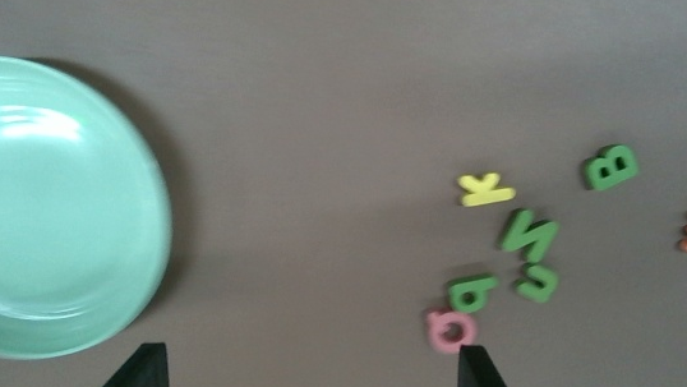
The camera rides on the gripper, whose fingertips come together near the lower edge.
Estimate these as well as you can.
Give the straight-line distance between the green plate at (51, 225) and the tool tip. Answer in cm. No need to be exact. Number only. 26
